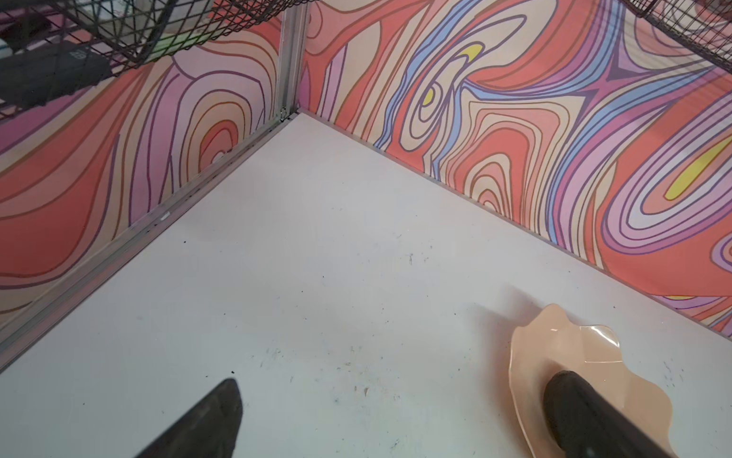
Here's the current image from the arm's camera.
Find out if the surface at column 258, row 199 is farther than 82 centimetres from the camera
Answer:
No
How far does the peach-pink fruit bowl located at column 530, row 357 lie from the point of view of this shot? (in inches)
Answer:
17.0 inches
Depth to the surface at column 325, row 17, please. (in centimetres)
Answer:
57.9 centimetres
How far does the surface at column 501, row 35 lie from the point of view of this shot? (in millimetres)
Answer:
499 millimetres
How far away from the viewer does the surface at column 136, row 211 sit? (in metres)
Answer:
0.464 metres
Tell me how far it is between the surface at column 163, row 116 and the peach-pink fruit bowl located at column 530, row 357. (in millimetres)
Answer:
574 millimetres
